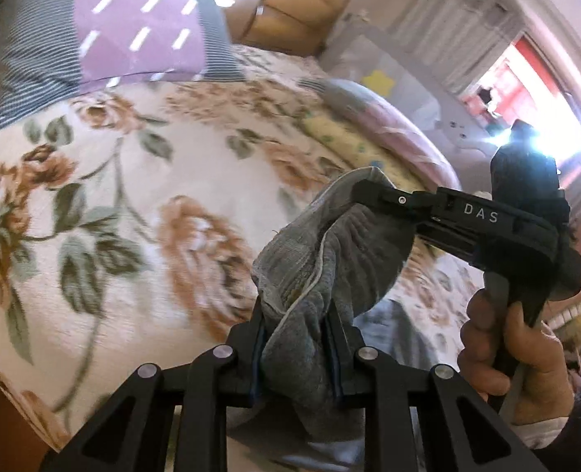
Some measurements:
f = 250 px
cream floral blanket (x, y): (105, 216)
the spot at pixel (301, 278) depth from viewpoint: 12 cm
